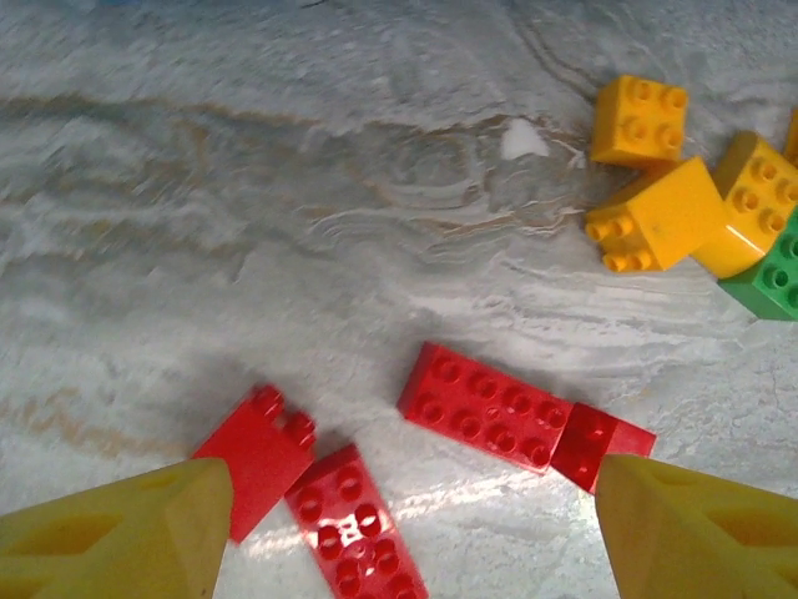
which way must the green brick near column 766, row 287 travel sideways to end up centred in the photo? left
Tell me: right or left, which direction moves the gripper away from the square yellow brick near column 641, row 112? left
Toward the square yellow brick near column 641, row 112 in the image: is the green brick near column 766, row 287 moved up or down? up
